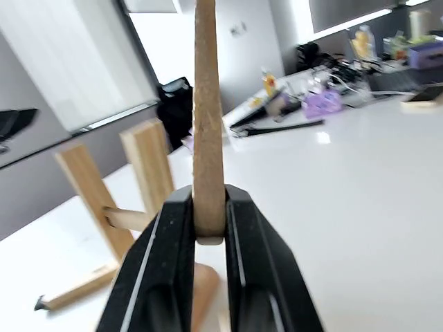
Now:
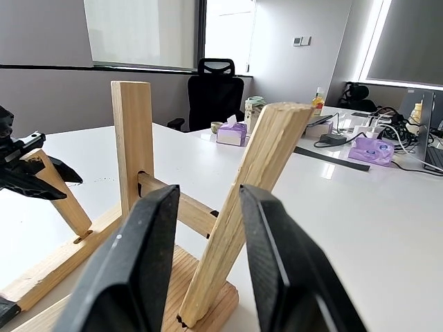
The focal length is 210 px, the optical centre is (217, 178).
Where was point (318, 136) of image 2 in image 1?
[277, 110]
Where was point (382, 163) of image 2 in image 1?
[335, 110]
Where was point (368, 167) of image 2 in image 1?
[322, 119]
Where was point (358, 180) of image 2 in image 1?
[313, 135]
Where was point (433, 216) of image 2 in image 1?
[378, 138]
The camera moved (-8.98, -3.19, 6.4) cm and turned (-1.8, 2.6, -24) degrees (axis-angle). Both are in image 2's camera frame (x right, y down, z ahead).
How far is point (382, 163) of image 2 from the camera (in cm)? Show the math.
Same point in image 1: (335, 110)
Lens distortion: small
With the camera's turn undone = (335, 110) rotated by (1.8, -2.6, 24) degrees = (342, 156)
Shift in x = 342 - 382 = -40 px
Pixels from centre = 342 - 217 = 125 px
Depth = (focal length * move right - pixels from centre * move ahead) / shift = (210 * (-8.98) - 125 * 6.4) / (-40) = (-1885.8 - 800) / (-40) = -2685.8 / (-40) = 67.1 cm
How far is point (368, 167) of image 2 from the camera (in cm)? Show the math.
Same point in image 1: (322, 119)
Lens distortion: small
With the camera's turn undone = (322, 119) rotated by (1.8, -2.6, 24) degrees = (327, 159)
Shift in x = 327 - 368 = -41 px
Pixels from centre = 327 - 217 = 110 px
Depth = (focal length * move right - pixels from centre * move ahead) / shift = (210 * (-8.98) - 110 * 6.4) / (-41) = (-1885.8 - 704) / (-41) = -2589.8 / (-41) = 63.2 cm
